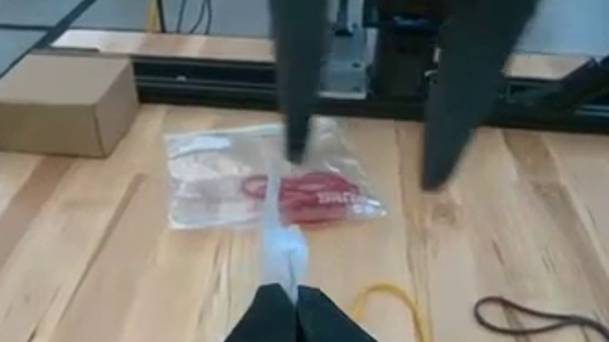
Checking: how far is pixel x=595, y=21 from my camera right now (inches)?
Approx. 115.3 inches
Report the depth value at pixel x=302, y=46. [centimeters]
Approx. 11.5 centimeters
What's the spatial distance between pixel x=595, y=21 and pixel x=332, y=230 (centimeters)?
Approx. 289.0 centimeters
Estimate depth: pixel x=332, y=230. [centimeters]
Approx. 44.5 centimeters
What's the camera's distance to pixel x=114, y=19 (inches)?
Approx. 115.3 inches
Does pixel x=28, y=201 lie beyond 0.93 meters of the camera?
No
